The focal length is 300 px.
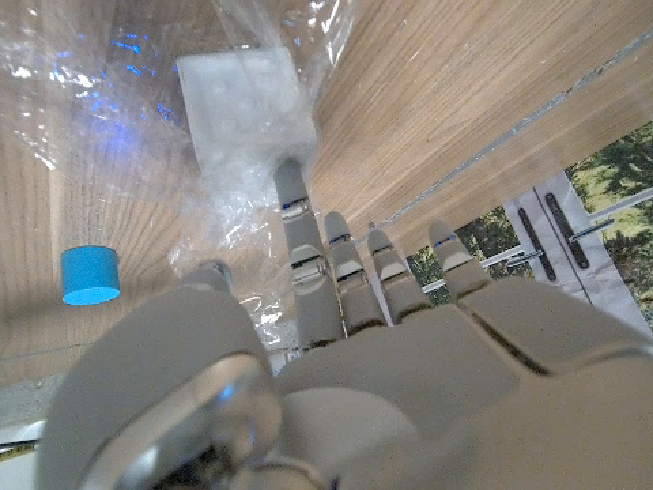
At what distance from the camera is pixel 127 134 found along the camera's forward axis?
0.168 metres

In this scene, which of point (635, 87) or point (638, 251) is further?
point (638, 251)

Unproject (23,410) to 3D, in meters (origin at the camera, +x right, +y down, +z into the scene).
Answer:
(-0.591, 0.297, 0.581)

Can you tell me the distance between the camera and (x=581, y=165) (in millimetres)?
479

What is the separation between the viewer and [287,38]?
0.147 metres

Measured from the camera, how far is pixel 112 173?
0.621 feet

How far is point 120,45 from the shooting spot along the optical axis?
12.9 centimetres

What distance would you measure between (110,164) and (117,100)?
49 millimetres

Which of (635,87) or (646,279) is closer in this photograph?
(635,87)

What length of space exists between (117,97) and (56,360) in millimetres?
578

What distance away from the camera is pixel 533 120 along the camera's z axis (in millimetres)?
309

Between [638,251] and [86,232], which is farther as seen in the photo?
[638,251]

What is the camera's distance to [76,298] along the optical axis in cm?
24.9

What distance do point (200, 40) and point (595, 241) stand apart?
0.575m

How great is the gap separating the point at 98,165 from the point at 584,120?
0.469 metres

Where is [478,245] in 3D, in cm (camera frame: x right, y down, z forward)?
(29.8, 0.2, 59.6)

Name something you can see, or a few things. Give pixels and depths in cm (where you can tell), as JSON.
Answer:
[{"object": "wrap", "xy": [75, 82], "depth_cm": 13.5}, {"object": "box", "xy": [246, 106]}]

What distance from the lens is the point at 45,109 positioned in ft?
0.465
